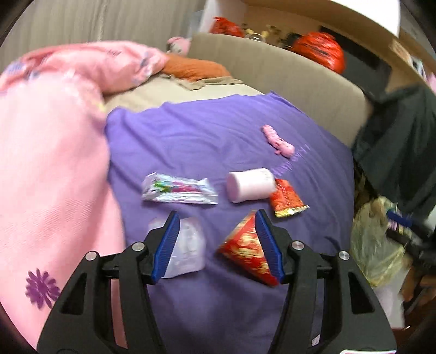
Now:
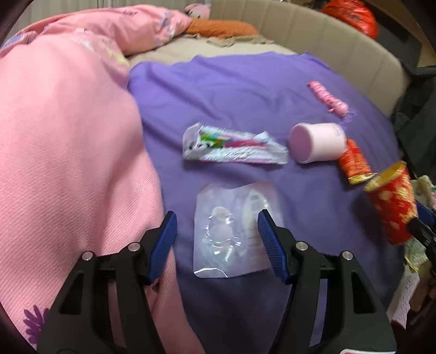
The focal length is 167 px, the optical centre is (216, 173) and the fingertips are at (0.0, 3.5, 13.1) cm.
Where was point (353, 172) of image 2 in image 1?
[280, 207]
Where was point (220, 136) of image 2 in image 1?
[168, 184]
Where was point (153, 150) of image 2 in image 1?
[119, 190]
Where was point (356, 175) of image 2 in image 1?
[282, 209]
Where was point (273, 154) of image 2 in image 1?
[206, 197]
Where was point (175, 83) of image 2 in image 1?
[142, 133]
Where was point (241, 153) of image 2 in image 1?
[182, 196]
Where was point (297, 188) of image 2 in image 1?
[225, 221]
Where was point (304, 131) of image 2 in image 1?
[234, 179]
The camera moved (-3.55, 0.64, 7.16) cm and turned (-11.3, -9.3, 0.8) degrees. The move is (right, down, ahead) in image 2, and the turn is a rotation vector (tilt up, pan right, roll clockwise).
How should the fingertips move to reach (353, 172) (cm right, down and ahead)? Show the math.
Same point in image 1: (280, 207)
Lens distortion: too large to triangulate
Depth by eye ≈ 16.5 cm
Right of the camera ≈ 18.0 cm
Down from the camera ≈ -0.2 cm
From the fingertips = (right, down, depth) - fingertips = (18.0, -0.2, 16.5) - (0.0, 3.5, 13.1) = (18.0, -3.7, 3.4) cm
Between the fingers? no
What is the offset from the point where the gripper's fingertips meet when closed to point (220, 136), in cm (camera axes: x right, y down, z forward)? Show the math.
Same point in image 1: (168, 184)
Lens distortion: too large to triangulate
Depth by eye ≈ 17.4 cm
Right of the camera = (x - centre x) * depth / focal length = (220 - 216) * 17.4 / 167 = 0.4 cm
Down from the camera = (y - centre y) * depth / focal length = (136 - 173) * 17.4 / 167 = -3.9 cm
From the fingertips = (right, down, depth) - fingertips = (0.4, -3.9, 17.4) - (0.0, 3.5, 13.1) = (0.4, -7.4, 4.3) cm
Between the fingers? no
